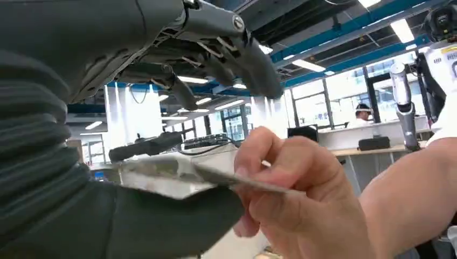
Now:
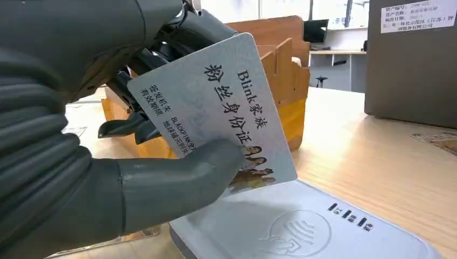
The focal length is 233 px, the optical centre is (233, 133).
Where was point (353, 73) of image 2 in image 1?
[357, 172]
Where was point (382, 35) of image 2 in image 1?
out of view
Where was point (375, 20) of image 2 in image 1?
out of view
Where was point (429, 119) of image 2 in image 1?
out of view
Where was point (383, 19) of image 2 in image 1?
out of view
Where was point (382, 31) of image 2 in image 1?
out of view
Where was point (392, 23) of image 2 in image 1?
out of view
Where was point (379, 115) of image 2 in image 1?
out of view
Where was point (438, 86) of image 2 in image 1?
out of view
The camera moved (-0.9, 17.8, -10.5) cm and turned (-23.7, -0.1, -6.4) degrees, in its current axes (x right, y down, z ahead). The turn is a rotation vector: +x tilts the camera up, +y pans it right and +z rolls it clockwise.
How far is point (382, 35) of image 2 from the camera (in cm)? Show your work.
Match in image 1: out of view, so can't triangulate
Depth by eye ≈ 29.1 cm
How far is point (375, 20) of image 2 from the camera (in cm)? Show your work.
Match in image 1: out of view, so can't triangulate
Depth by eye ≈ 28.6 cm
